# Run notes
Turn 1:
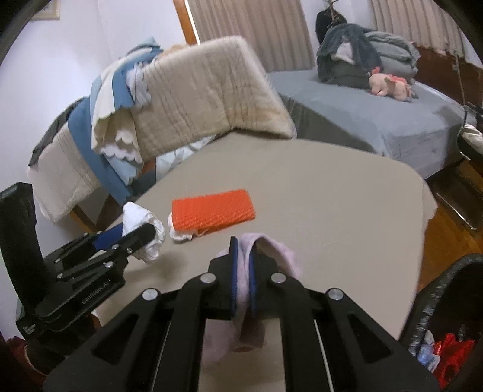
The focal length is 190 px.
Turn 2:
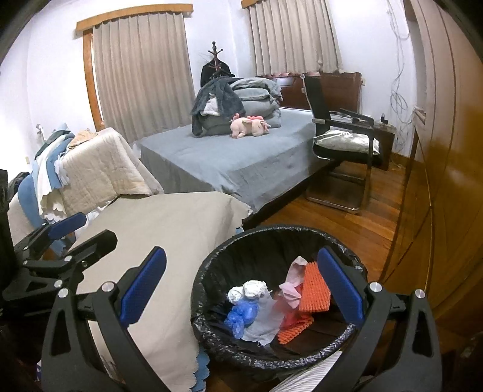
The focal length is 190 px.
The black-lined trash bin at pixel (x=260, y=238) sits 0.439 meters from the camera.
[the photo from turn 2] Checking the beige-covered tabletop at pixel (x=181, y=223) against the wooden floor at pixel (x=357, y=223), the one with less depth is the beige-covered tabletop.
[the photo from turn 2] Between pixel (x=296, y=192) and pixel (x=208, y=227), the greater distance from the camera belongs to pixel (x=296, y=192).
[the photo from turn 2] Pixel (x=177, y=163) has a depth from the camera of 1.153 meters.
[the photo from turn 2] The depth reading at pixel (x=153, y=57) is 1.838 meters.
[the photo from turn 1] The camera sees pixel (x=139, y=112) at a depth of 0.407 meters.
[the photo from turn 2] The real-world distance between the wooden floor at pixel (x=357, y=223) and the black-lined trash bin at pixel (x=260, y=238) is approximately 0.959 meters.
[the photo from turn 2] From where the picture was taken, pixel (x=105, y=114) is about 1.763 meters away.
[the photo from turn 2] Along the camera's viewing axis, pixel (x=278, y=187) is 1.149 meters out.
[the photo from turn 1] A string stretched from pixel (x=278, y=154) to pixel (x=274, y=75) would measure 1.617 meters.
